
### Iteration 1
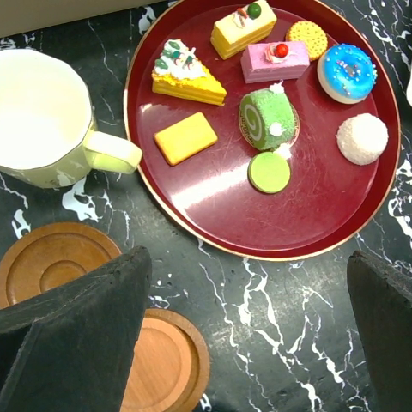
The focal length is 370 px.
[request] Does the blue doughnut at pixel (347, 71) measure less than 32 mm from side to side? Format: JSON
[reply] {"value": false}

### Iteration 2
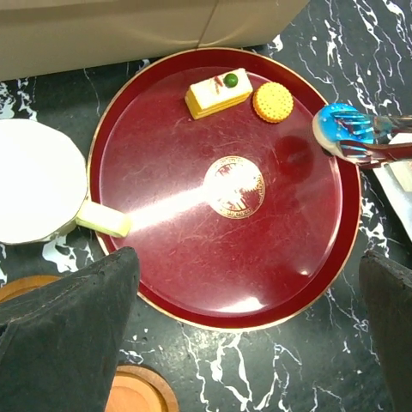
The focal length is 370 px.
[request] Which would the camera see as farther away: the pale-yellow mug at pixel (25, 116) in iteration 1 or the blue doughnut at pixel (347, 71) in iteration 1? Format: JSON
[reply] {"value": "blue doughnut"}

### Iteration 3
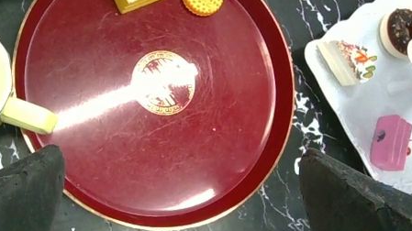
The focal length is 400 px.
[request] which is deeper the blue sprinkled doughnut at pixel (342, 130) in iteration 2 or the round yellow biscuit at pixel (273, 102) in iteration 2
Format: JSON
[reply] {"value": "round yellow biscuit"}
